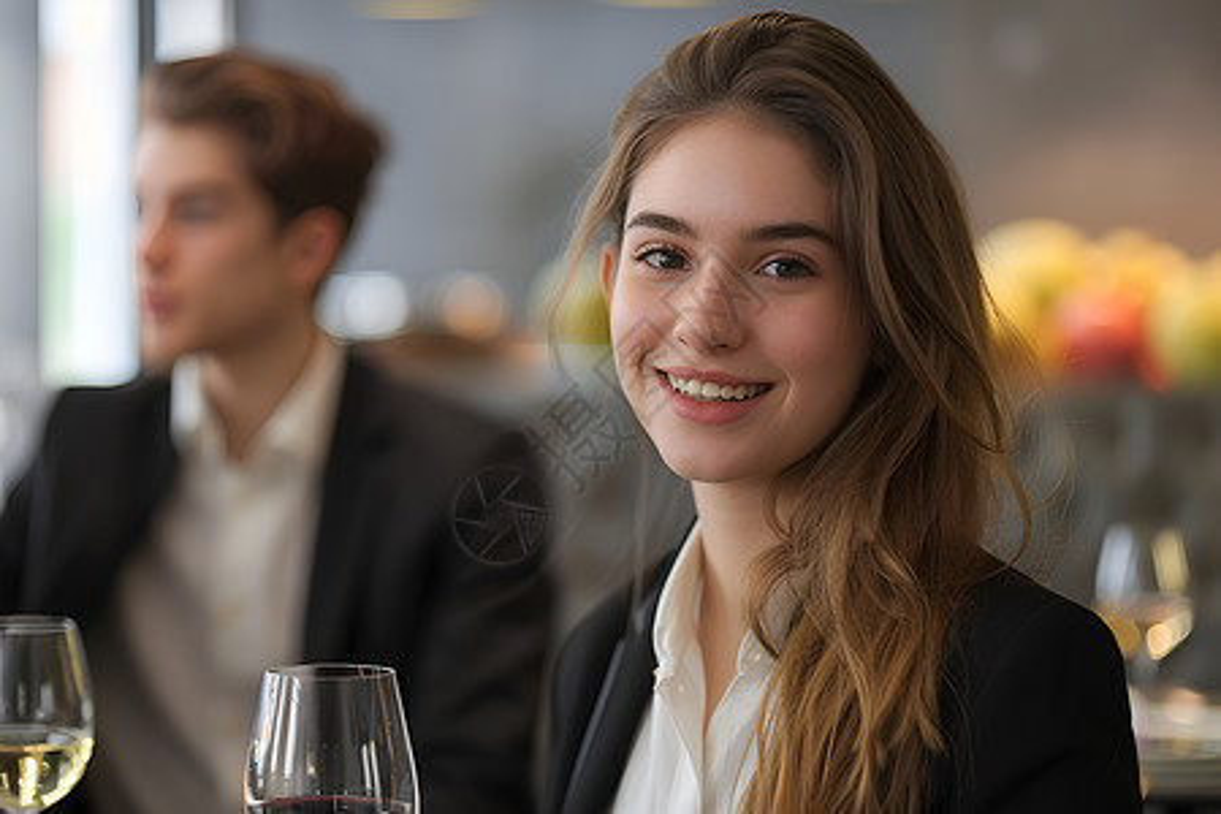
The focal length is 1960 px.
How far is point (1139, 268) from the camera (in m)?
3.08
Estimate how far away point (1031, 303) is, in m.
3.04
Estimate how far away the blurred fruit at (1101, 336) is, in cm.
287.3
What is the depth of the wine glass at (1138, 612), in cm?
205.7
